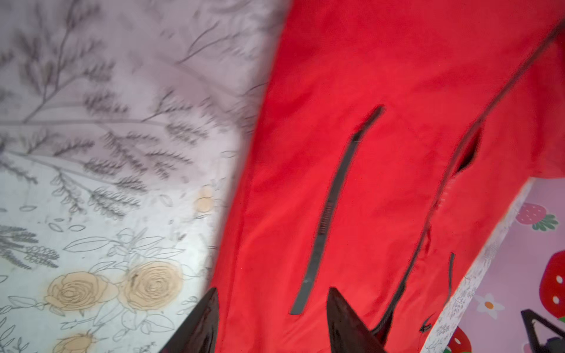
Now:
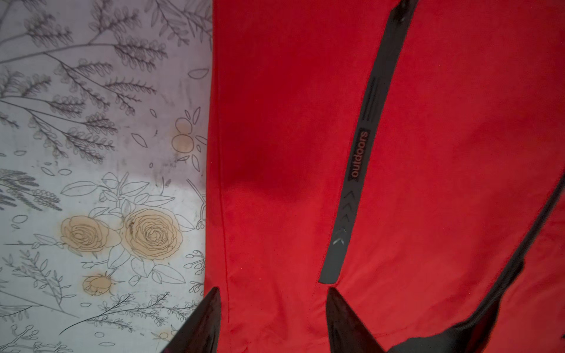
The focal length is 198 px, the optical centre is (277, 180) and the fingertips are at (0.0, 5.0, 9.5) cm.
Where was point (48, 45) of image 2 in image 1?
[102, 117]
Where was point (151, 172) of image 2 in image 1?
[169, 228]
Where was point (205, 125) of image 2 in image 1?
[226, 192]
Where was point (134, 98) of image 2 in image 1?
[171, 167]
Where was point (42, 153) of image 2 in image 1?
[57, 209]
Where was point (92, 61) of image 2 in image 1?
[141, 134]
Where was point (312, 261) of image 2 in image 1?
[287, 297]
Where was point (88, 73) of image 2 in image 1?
[134, 143]
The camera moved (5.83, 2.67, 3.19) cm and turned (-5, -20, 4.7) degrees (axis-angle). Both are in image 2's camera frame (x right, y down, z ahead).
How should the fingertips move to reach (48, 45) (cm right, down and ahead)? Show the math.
In image 1: (102, 117)
Lens distortion: small
With the camera's turn undone = (102, 117) rotated by (5, 20, -4.7) degrees = (192, 122)
Parallax in x = 192 - 48 = 144 px
Pixels from centre = 192 - 277 = -85 px
Depth = (focal length * move right - pixels from centre * move ahead) / parallax = (198 * 5.83 - (-85) * 3.19) / 144 = (1154.34 - (-271.15)) / 144 = 1425.49 / 144 = 9.9 cm
Right of the camera ~ -11.4 cm
Down from the camera ~ -6.3 cm
From the fingertips = (right, down, depth) - fingertips = (-11.4, -6.3, 9.9) - (0.0, 5.0, 9.5) = (-11.4, -11.3, 0.4) cm
Between the fingers? no
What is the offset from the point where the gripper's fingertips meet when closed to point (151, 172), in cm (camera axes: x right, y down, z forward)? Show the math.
In image 1: (169, 228)
Lens distortion: small
With the camera's turn undone = (169, 228) rotated by (5, 20, -4.7) degrees = (251, 211)
Parallax in x = 251 - 151 = 100 px
Pixels from centre = 251 - 277 = -26 px
Depth = (focal length * move right - pixels from centre * move ahead) / parallax = (198 * 5.83 - (-26) * 3.19) / 100 = (1154.34 - (-82.94)) / 100 = 1237.28 / 100 = 12.4 cm
Right of the camera = (x - centre x) * depth / focal length = (151 - 277) * 12.4 / 198 = -7.9 cm
Down from the camera = (y - centre y) * depth / focal length = (172 - 180) * 12.4 / 198 = -0.5 cm
From the fingertips = (right, down, depth) - fingertips = (-7.9, -0.5, 12.4) - (0.0, 5.0, 9.5) = (-7.9, -5.5, 2.9) cm
Between the fingers? no
